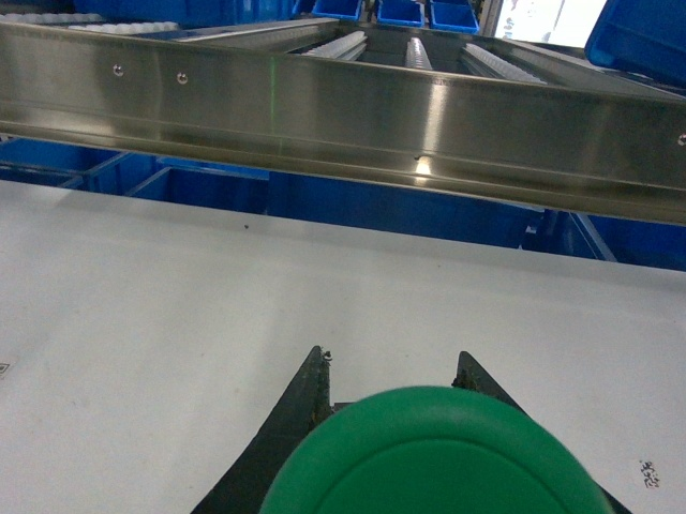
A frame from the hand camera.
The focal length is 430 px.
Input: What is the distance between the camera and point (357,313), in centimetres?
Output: 37.2 centimeters
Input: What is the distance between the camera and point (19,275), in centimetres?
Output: 37.8 centimeters
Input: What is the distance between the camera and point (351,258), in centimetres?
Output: 42.7 centimeters
